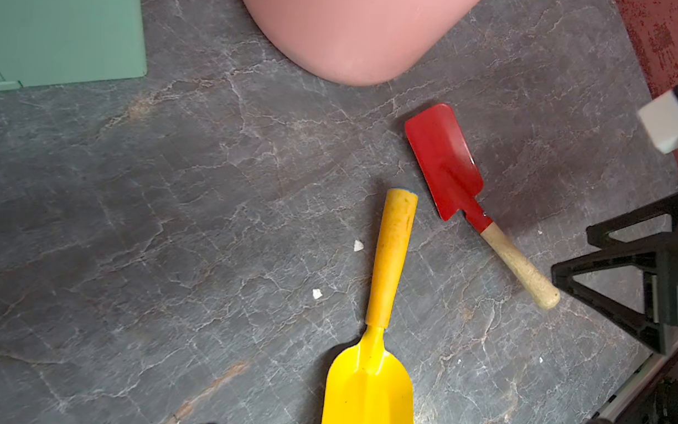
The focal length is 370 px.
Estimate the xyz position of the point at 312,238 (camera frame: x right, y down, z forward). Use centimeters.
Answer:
(-1.7, 1.9, 28.7)

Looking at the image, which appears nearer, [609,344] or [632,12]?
[609,344]

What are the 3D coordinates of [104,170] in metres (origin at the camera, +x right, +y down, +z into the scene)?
(-0.137, -0.022, 0.252)

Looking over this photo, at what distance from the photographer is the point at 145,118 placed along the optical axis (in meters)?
0.268

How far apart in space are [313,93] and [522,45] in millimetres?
301

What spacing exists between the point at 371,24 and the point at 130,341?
0.751ft

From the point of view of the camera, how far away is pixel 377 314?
0.895 feet

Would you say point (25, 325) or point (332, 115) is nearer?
point (25, 325)

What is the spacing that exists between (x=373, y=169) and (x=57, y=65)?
0.206m

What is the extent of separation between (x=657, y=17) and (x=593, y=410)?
0.598 meters

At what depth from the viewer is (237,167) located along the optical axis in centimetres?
28.1

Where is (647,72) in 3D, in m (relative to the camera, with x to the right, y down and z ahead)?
(0.535, -0.229, 0.576)

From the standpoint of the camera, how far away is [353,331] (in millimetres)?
279

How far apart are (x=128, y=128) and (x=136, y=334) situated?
4.71 inches

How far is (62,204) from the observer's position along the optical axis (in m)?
0.241

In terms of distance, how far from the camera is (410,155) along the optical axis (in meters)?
0.340

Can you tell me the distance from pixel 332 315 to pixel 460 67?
28.2 cm

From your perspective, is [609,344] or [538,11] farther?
[538,11]

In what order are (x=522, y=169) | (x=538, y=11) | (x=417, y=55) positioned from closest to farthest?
(x=417, y=55)
(x=522, y=169)
(x=538, y=11)

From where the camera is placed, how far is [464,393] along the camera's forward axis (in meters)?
0.298

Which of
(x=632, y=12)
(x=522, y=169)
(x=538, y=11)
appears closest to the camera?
(x=522, y=169)

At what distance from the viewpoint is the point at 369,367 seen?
270 mm

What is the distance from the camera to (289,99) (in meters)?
0.309
